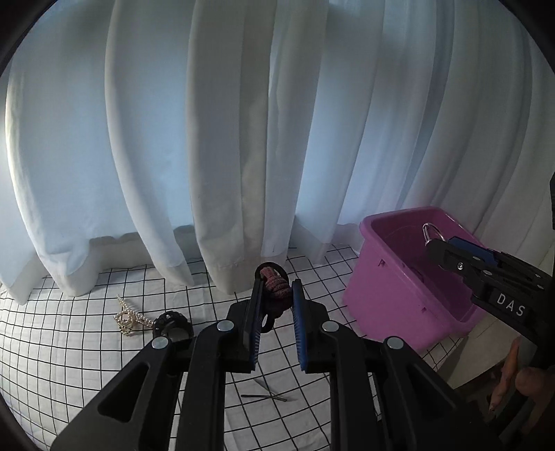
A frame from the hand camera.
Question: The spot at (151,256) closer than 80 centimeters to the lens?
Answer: Yes.

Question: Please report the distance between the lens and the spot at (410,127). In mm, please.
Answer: 339 millimeters.

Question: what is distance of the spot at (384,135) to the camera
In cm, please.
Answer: 38.5 centimeters.

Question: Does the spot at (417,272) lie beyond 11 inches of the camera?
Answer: Yes.

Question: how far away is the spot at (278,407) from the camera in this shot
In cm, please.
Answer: 24.4 centimeters.

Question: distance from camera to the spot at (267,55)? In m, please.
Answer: 0.195 meters.

